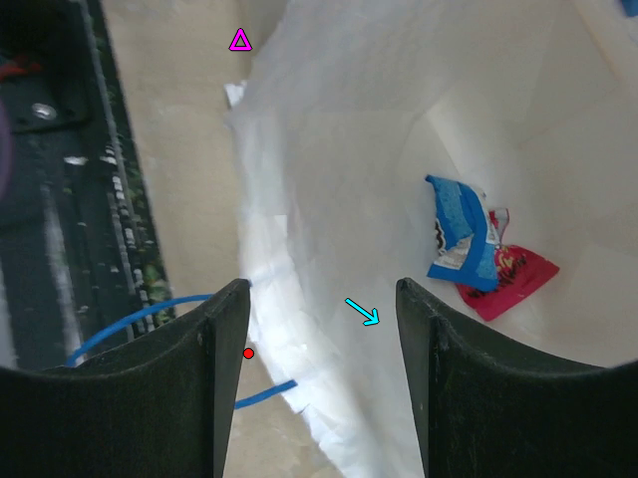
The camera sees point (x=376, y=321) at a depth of 37.0 cm.
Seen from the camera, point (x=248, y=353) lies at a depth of 35.4 cm.
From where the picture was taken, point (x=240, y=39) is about 39.9 cm away.
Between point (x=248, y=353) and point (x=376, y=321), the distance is 12.1 cm.
